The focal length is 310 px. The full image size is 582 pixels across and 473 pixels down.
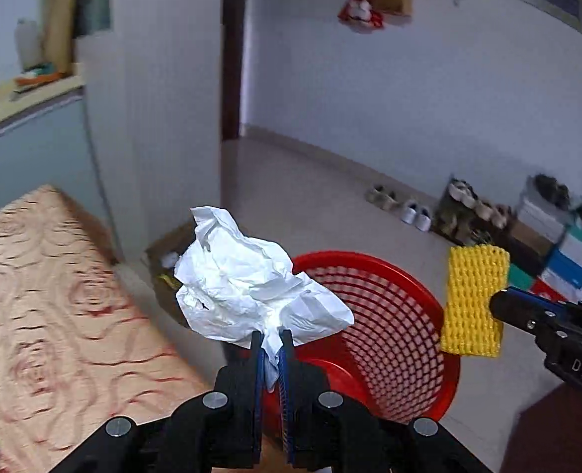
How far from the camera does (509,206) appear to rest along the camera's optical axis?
1.43 metres

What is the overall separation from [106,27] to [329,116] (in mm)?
1544

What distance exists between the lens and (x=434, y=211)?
163.7 cm

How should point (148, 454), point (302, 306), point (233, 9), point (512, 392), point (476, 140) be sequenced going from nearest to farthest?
point (148, 454) → point (302, 306) → point (512, 392) → point (476, 140) → point (233, 9)

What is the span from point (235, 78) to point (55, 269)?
207.5 cm

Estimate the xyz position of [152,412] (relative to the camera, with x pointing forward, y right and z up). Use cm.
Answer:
(16.7, -9.3, -11.8)

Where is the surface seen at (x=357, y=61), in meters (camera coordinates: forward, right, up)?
(1.566, 0.401, 1.031)

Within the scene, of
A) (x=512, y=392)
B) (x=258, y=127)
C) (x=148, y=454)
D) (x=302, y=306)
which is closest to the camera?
(x=148, y=454)

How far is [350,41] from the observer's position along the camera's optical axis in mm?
1512

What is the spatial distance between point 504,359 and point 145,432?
1387 millimetres

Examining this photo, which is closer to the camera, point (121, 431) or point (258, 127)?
point (121, 431)

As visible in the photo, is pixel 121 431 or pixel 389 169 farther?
pixel 389 169

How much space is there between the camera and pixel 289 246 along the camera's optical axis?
1.35 metres

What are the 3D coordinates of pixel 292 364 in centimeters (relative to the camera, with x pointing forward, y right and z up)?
(9.4, 0.1, -4.2)

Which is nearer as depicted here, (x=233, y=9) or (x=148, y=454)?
(x=148, y=454)

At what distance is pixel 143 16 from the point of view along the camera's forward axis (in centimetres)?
51.0

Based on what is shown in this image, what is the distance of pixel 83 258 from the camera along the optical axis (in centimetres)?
26.6

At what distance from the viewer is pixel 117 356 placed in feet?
0.64

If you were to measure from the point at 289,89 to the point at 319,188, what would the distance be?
756 millimetres

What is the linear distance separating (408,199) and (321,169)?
0.59 m

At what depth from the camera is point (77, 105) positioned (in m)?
0.69

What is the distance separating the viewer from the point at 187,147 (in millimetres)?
842

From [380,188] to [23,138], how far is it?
1716 mm
